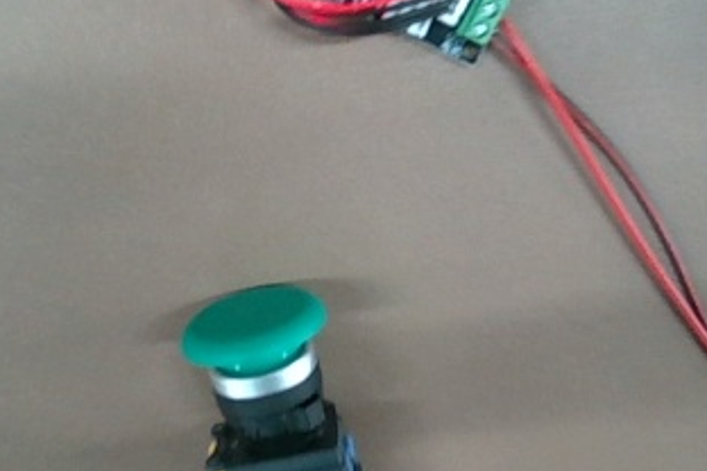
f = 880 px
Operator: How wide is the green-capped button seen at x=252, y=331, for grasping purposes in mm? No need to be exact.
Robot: 38
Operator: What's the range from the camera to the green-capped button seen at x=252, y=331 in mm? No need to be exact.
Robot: 226
